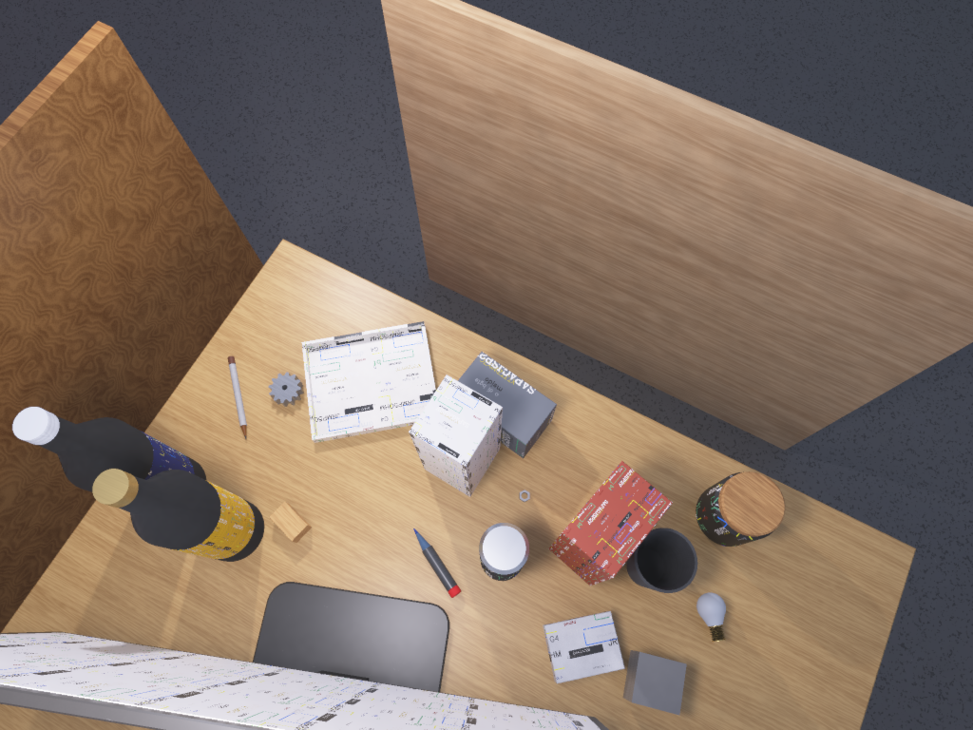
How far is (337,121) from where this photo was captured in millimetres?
1952

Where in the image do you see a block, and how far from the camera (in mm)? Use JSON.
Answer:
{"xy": [290, 522], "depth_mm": 847}

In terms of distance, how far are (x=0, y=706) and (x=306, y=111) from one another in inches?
63.20

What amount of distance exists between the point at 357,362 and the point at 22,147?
17.10 inches

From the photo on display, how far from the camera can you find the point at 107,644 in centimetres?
64.0

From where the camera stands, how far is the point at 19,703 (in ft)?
1.229

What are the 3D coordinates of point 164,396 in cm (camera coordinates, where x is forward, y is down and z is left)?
(111.9, 5.1, 51.6)

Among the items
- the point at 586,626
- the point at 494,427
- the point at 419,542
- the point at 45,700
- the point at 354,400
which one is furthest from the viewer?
the point at 354,400

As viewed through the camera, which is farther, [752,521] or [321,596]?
[321,596]

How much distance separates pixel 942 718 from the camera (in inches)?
56.45

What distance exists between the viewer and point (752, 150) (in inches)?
34.95

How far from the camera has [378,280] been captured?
5.843 ft

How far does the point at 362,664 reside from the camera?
0.805 metres

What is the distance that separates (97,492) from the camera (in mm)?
583

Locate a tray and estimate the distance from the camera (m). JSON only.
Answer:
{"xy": [368, 380], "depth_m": 0.931}

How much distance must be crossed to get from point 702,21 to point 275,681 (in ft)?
7.013

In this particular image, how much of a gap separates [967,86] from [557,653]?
2085 millimetres

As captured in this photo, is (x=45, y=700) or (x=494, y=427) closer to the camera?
(x=45, y=700)

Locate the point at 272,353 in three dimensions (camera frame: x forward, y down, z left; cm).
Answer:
(94.8, -1.6, 29.1)
